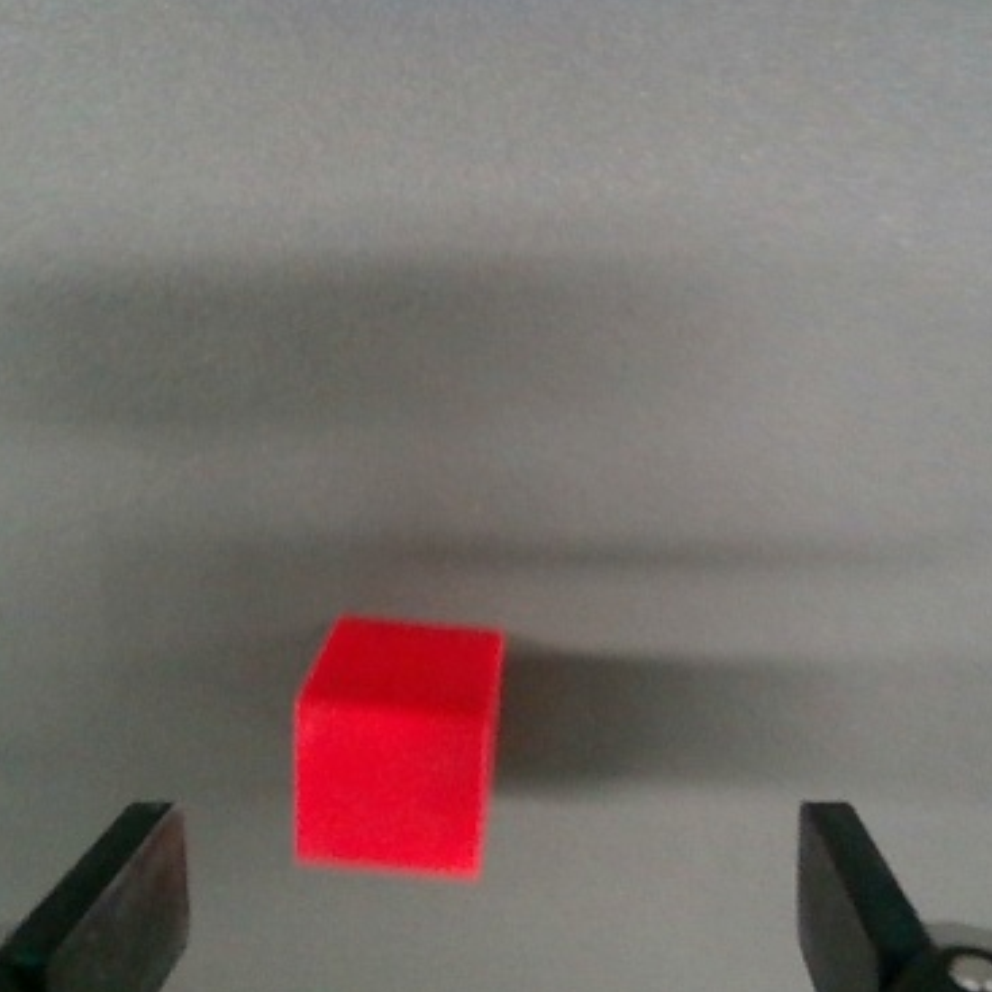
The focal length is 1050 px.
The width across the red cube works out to 35 millimeters.
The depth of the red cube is 188 millimeters.
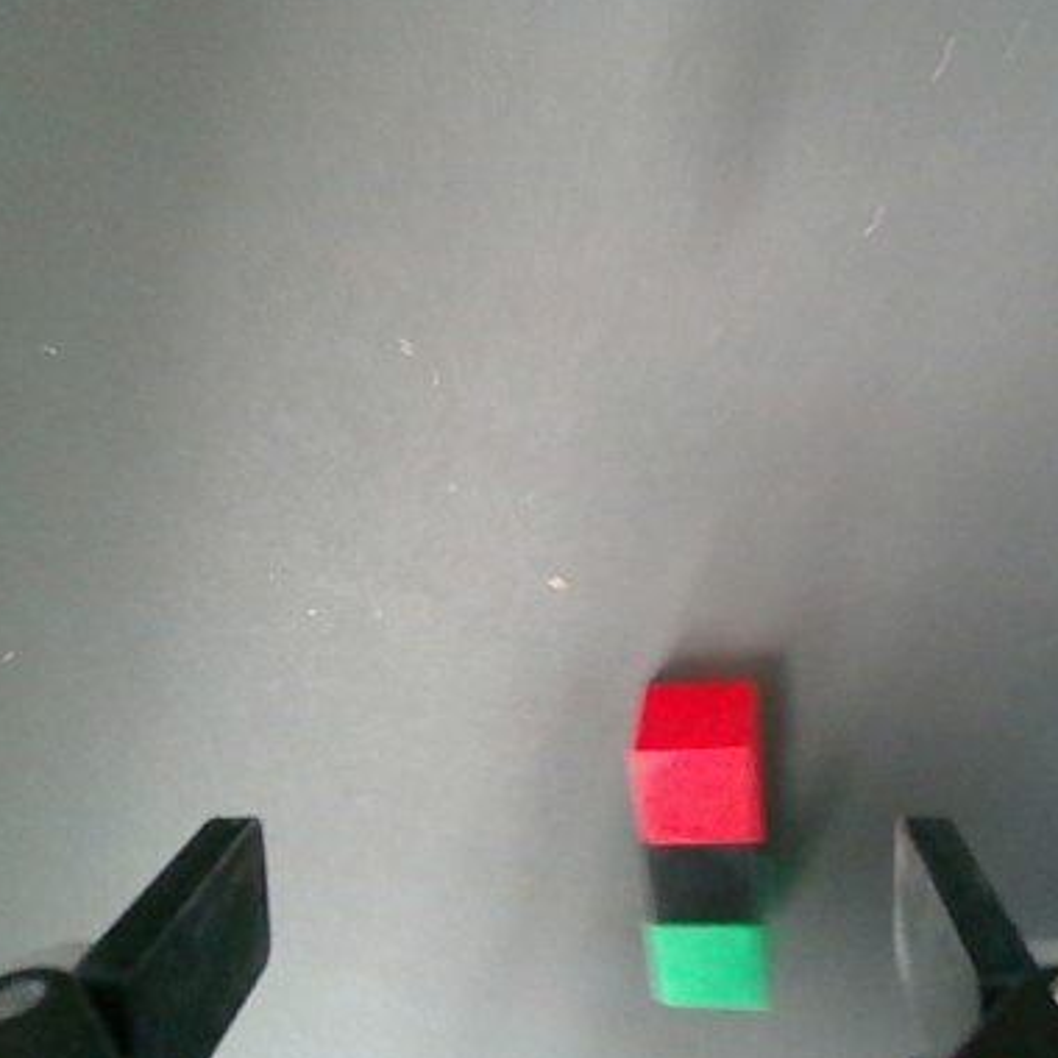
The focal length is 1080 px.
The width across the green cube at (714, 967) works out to 37 millimeters.
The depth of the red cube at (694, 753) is 304 millimeters.
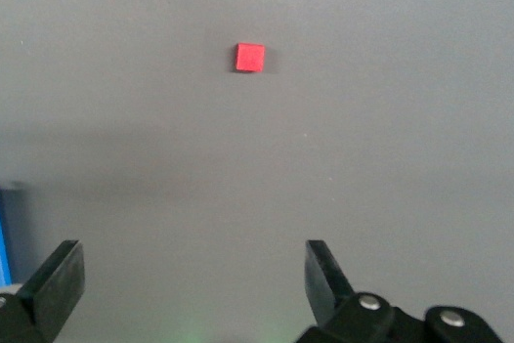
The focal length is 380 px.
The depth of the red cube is 544 millimeters.
